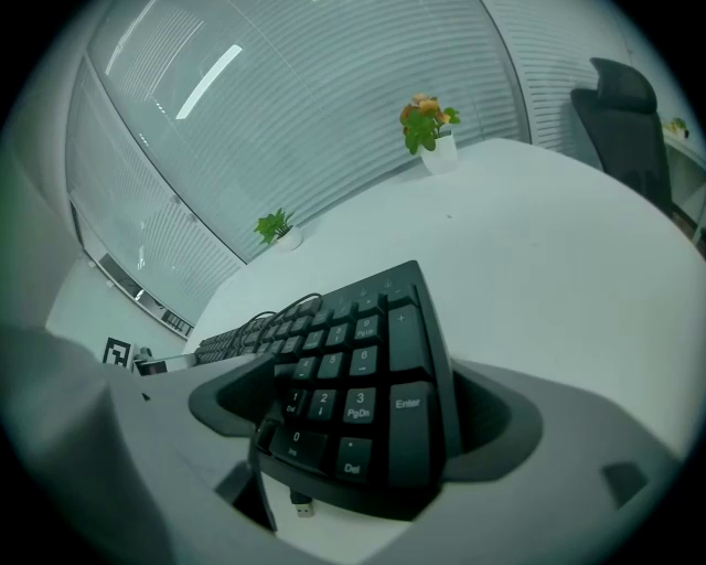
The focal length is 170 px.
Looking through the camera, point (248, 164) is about 368 millimetres away.
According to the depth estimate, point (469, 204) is 182 millimetres from the camera.
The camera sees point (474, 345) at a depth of 99 millimetres.
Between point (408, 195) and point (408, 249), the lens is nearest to point (408, 249).
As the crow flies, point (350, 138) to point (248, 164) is 289 millimetres.
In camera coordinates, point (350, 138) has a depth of 343 millimetres.
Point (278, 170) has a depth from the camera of 389 millimetres.
